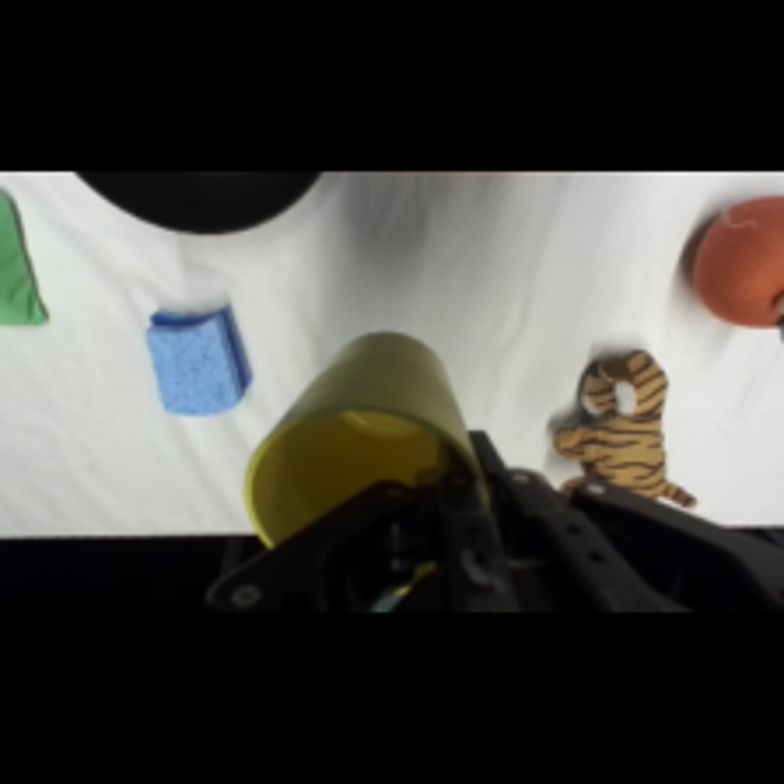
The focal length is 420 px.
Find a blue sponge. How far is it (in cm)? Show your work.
Position in the image: (201, 369)
Edges: (188, 316), (213, 415)
Apparent size = sqrt((213 - 188)^2 + (415 - 316)^2) = 102 px
Actual size ≈ 7.7 cm
Depth = focal length * actual size / apparent size = 420 * 7.7 / 102 = 31.7 cm
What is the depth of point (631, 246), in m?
0.338
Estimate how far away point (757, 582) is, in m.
0.081
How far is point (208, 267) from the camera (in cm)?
32.4
